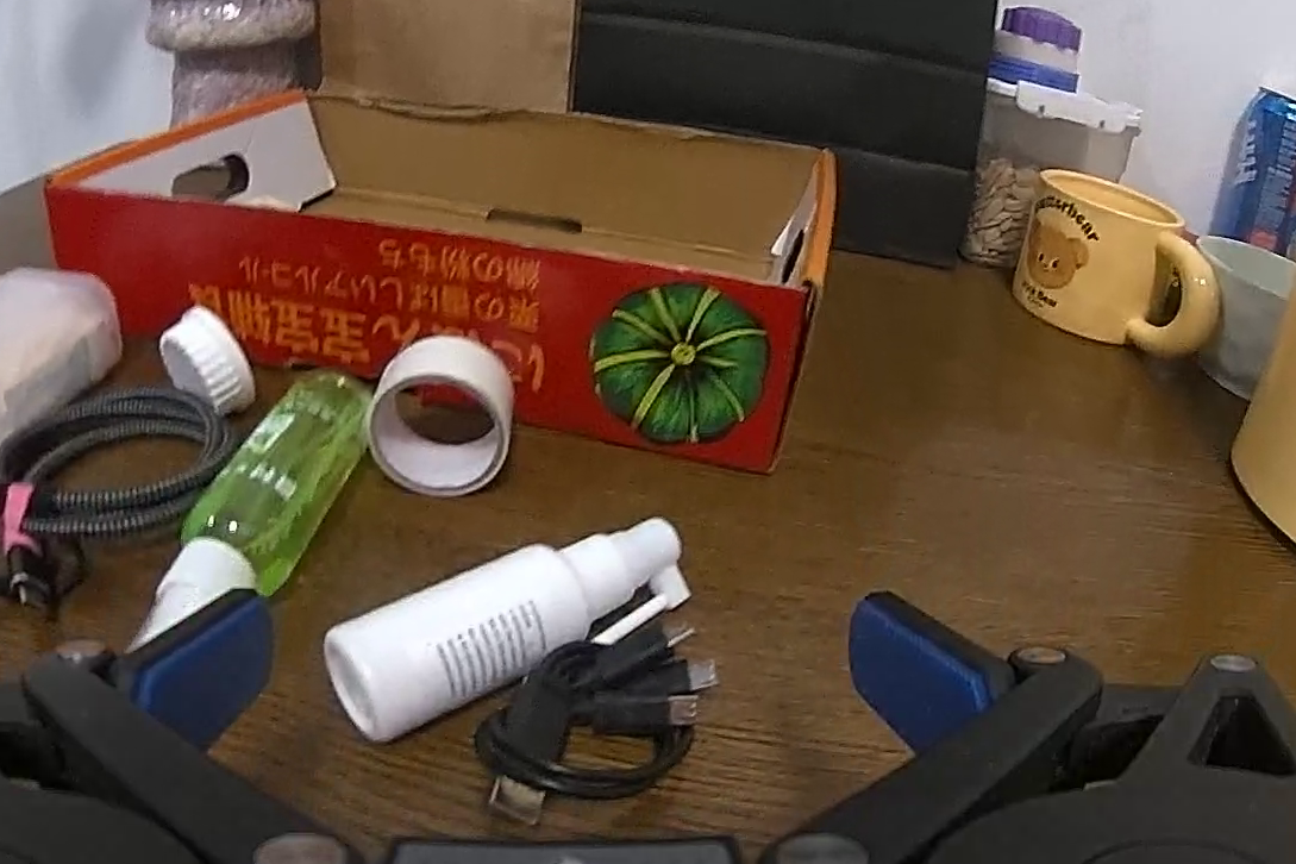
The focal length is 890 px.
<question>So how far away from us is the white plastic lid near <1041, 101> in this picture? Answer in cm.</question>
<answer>approx. 45.9cm</answer>
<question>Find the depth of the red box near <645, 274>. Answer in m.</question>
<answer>approx. 0.275m</answer>
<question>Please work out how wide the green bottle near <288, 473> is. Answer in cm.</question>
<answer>approx. 3.1cm</answer>
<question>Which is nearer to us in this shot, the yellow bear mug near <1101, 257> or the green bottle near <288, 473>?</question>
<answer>the green bottle</answer>
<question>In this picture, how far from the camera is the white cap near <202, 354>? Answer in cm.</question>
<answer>approx. 28.6cm</answer>
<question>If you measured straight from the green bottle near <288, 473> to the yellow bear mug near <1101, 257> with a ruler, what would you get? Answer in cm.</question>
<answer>approx. 42.0cm</answer>
